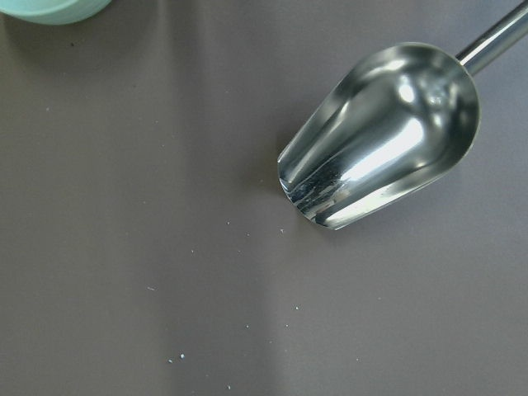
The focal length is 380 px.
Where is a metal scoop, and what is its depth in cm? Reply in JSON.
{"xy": [384, 136], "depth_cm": 27.5}
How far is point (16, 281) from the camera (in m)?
0.325
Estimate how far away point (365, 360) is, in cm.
30.0
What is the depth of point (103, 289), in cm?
31.9
